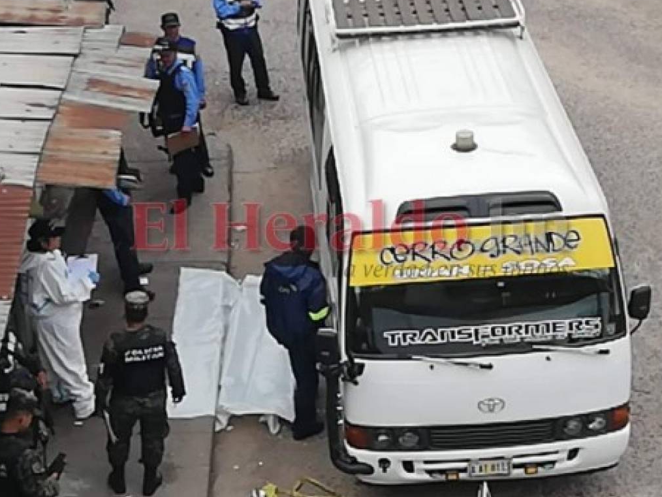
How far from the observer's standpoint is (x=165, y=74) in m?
12.8

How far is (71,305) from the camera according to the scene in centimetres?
1007

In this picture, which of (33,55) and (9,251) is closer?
(9,251)

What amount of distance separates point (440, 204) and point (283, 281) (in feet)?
4.82

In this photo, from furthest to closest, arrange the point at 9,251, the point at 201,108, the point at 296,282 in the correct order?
the point at 201,108
the point at 296,282
the point at 9,251

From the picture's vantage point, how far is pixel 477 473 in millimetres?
9051

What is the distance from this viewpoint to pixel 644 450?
9956 mm

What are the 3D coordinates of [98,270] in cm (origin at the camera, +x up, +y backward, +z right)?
(-20, -1264, -215)

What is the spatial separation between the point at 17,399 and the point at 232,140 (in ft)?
24.0

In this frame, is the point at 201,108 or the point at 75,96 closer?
the point at 75,96

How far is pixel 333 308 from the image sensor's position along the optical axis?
990cm

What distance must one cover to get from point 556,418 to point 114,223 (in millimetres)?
4643

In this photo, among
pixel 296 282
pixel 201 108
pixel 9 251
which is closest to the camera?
pixel 9 251

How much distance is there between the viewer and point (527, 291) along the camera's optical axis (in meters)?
8.86

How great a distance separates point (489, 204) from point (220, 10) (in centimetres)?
705

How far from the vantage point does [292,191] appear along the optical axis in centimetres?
1399

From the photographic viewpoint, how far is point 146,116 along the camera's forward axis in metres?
13.5

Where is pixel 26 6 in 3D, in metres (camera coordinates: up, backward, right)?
(2.05, -11.54, -2.58)

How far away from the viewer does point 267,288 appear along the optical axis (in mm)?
9836

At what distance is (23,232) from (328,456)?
3095 millimetres

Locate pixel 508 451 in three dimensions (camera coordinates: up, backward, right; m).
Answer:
(-1.34, -8.97, 1.17)

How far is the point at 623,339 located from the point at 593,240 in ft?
2.24
